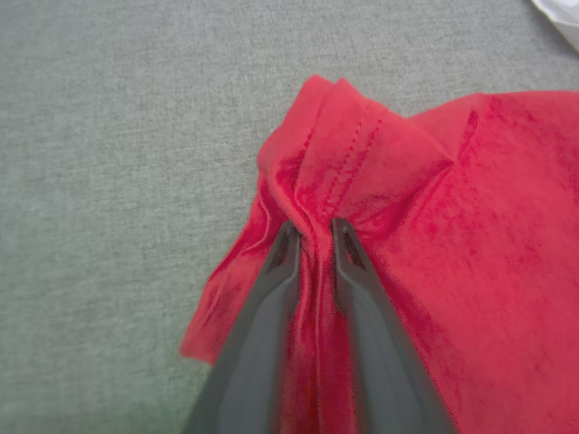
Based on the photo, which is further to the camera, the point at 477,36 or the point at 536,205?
the point at 477,36

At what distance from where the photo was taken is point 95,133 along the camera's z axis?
0.12 m

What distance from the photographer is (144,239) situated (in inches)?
4.02

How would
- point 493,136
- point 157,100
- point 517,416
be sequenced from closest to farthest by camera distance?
point 517,416
point 493,136
point 157,100

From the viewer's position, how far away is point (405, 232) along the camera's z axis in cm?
9.2

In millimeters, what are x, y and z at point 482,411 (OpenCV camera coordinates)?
(55, 56, 78)

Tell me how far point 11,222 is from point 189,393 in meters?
0.08

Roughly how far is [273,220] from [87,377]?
0.07 metres

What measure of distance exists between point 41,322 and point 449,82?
167mm

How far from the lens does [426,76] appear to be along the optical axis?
4.47 inches

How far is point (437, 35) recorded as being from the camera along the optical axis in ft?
0.39

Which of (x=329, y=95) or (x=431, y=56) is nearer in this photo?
(x=329, y=95)

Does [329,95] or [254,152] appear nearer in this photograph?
[329,95]

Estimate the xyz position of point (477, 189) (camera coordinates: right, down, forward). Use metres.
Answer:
(0.065, -0.009, 0.094)

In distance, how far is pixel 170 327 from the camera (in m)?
0.09

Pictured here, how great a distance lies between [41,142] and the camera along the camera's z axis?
116 millimetres

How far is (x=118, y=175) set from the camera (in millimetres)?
110

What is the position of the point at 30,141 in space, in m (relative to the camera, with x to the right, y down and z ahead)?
(-0.097, -0.028, 0.117)

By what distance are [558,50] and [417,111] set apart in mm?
81

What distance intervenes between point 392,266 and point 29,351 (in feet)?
0.37

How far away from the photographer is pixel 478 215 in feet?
0.30

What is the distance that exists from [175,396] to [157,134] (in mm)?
87

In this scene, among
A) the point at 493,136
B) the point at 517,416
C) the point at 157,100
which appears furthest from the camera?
the point at 157,100
